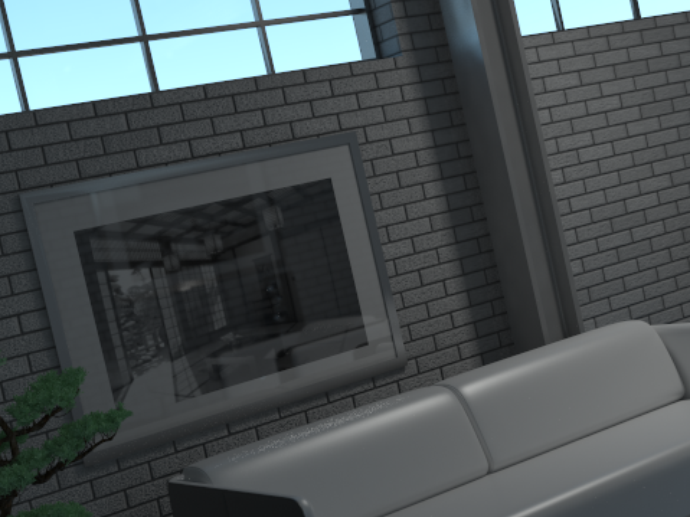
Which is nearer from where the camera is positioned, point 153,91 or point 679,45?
point 153,91

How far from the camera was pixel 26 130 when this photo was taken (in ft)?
15.1

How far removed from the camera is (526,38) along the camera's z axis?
596 centimetres

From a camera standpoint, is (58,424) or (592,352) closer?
(58,424)

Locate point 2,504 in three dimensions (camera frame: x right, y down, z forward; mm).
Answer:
(-872, 627, 3219)

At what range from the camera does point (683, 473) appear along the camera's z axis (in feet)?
14.1

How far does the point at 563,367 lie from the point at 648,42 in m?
2.22

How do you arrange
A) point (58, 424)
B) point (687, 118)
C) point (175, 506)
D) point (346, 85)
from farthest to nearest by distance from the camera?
1. point (687, 118)
2. point (346, 85)
3. point (58, 424)
4. point (175, 506)

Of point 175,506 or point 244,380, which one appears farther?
point 244,380

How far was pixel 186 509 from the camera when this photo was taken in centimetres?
410

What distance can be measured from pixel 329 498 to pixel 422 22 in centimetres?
235

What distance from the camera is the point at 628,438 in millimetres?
4601

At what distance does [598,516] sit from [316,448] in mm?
947

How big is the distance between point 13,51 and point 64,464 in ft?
6.97

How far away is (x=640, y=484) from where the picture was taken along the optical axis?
418 cm

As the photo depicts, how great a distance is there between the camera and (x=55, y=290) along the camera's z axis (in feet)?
15.0

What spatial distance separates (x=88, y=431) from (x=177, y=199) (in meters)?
1.78

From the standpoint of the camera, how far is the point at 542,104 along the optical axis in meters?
5.98

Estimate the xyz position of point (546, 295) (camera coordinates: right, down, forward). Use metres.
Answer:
(0.88, 0.17, 5.60)

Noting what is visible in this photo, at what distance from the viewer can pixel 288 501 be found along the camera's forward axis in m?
3.54

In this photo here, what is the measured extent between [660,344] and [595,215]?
42.5 inches

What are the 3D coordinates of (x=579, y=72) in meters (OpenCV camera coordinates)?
(1.12, -0.88, 6.13)

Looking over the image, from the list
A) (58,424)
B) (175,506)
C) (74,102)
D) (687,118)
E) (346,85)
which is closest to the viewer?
(175,506)
